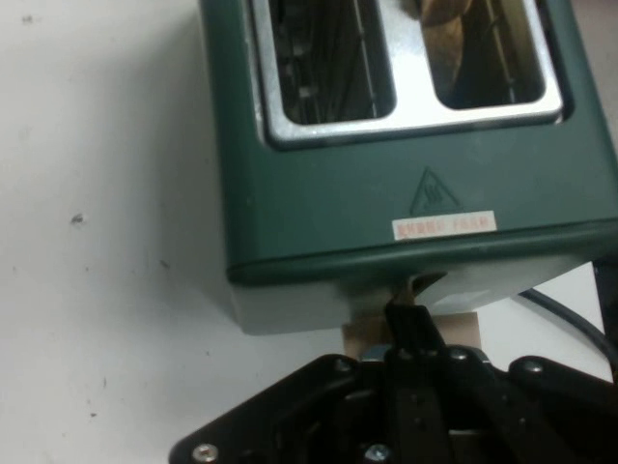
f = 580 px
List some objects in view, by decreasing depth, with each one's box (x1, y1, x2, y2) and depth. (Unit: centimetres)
black power cord: [520, 289, 618, 370], 33.9 cm
green toaster: [201, 0, 618, 334], 18.4 cm

